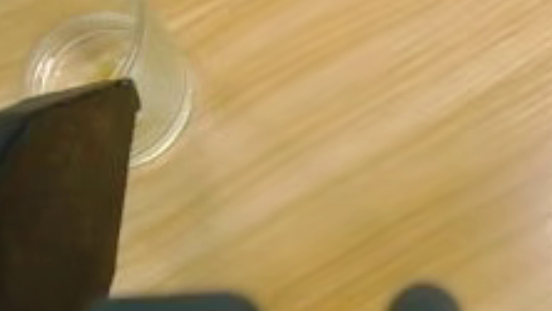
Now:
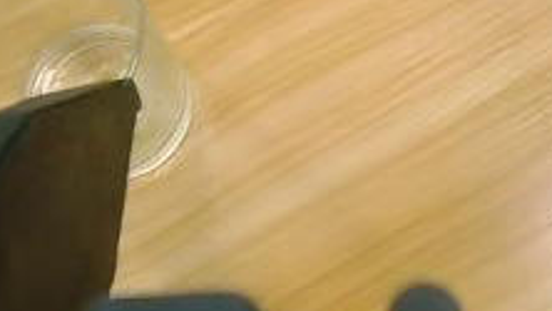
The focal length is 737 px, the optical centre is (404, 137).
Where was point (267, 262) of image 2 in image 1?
[268, 251]
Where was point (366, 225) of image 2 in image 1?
[367, 214]
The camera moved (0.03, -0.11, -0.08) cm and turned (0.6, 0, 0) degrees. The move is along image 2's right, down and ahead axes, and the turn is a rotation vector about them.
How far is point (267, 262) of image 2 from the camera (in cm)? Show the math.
In image 1: (268, 251)
Lens distortion: small
Without the rotation = (268, 251) rotated by (-0.6, 0, 0) degrees = (268, 259)
Parallax in y = 259 - 262 = -3 px, too small to triangulate
Estimated depth: about 29.4 cm
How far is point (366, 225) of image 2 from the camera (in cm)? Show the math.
In image 1: (367, 214)
Lens distortion: small
Without the rotation = (367, 214) rotated by (-0.6, 0, 0) degrees = (367, 222)
Parallax in y = 222 - 225 = -3 px, too small to triangulate
Estimated depth: about 29.9 cm
